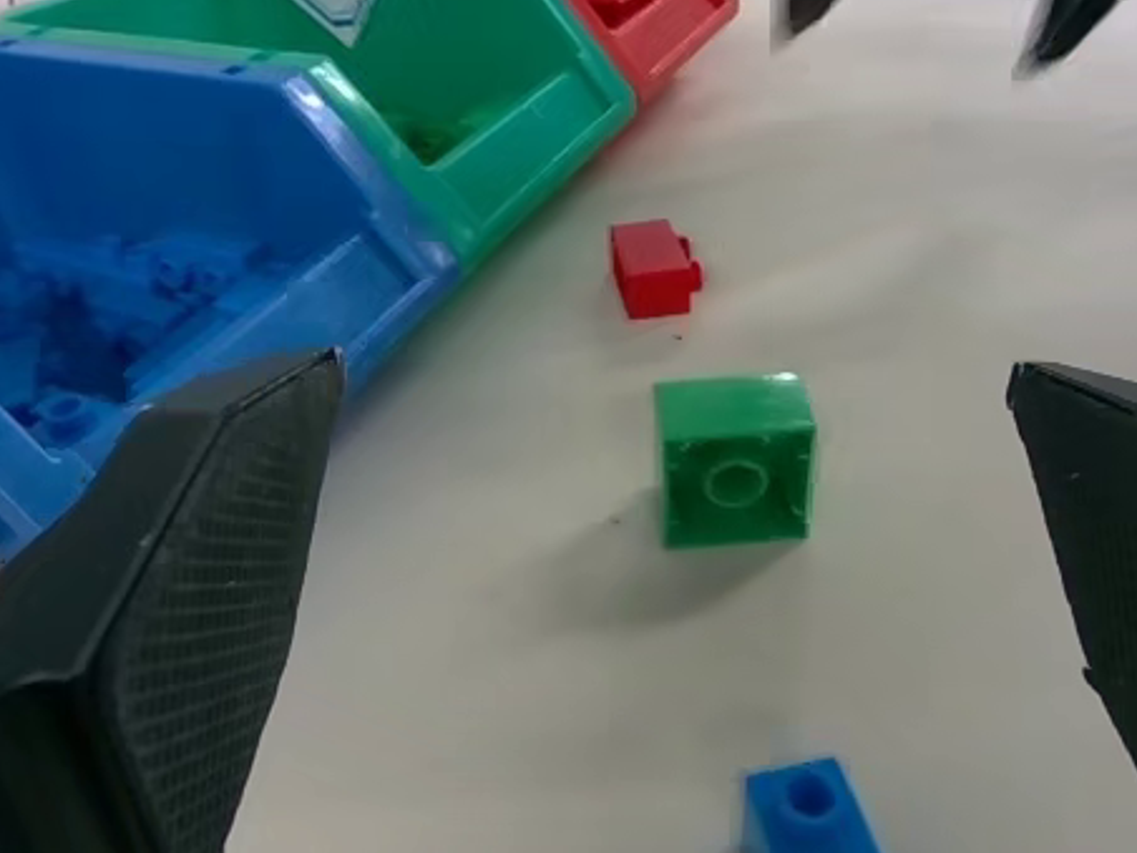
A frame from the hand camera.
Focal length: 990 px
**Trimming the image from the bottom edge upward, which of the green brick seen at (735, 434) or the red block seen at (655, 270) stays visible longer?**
the red block

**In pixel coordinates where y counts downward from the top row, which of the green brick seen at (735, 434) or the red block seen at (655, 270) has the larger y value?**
the green brick

